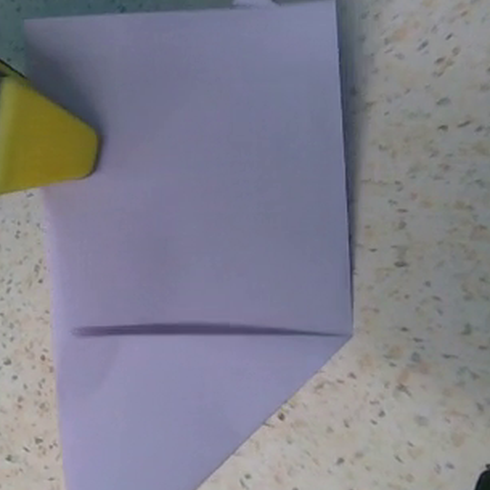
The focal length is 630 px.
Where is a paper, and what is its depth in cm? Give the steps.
Position in the image: (201, 248)
Opposite edges: (54, 305), (348, 279)
Span in the image = √((348 − 54)² + (305 − 279)²) = 295 px
True span ≈ 10.0 cm
Depth = focal length × true span / span in the image = 630 × 10.0 / 295 = 21.4 cm
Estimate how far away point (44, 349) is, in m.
0.259
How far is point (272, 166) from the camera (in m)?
0.206
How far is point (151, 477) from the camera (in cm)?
21.7
